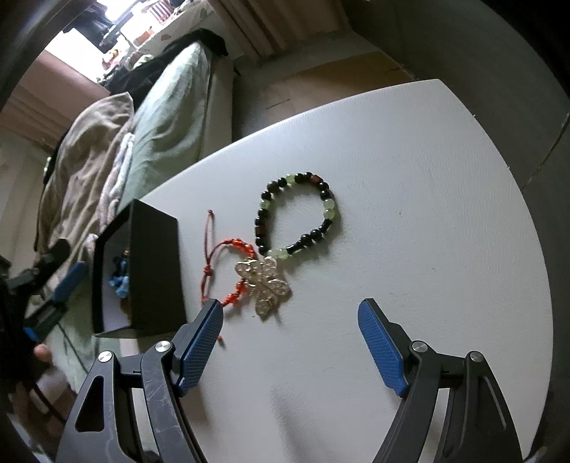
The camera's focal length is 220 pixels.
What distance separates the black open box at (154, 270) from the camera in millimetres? 160
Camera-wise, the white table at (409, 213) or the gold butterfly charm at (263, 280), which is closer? white table
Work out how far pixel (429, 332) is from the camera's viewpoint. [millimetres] 101
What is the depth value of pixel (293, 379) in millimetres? 126
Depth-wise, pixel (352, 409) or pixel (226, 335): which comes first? pixel (352, 409)
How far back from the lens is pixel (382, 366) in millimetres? 77
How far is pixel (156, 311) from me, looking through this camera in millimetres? 146
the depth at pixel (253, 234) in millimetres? 168
